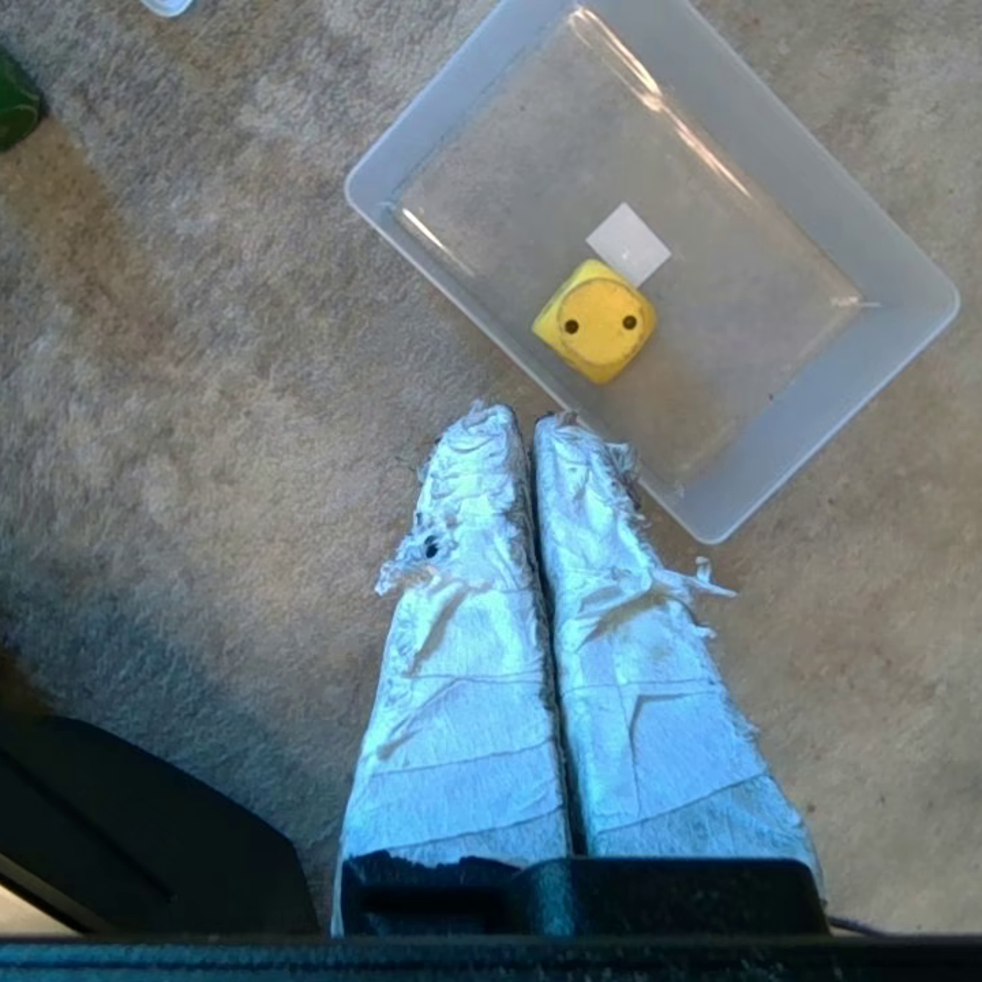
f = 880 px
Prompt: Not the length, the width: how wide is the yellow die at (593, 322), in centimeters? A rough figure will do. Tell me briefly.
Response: The breadth of the yellow die at (593, 322) is about 5 centimeters.

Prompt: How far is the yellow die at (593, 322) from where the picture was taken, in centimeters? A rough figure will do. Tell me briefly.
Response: The yellow die at (593, 322) sits 45 centimeters from the camera.

